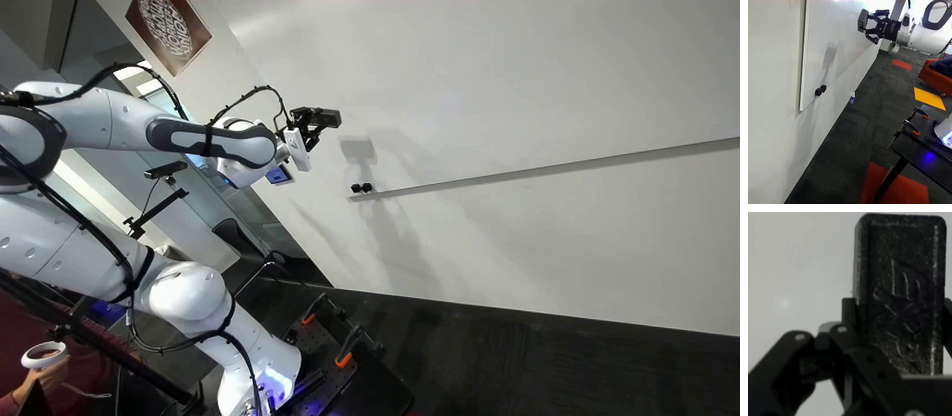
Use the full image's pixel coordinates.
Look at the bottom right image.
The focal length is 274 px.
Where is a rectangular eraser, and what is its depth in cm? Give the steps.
Location: (902, 288)
Edges: (853, 293), (944, 295)
Span in pixels = sqrt((944 - 853)^2 + (295 - 293)^2) = 91 px
Physical span: about 5.0 cm
Distance from the camera = focal length * physical span / span in pixels = 274 * 5.0 / 91 = 15.1 cm
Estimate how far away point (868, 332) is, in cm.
14.8
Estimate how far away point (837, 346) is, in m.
0.11
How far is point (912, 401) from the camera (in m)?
0.07
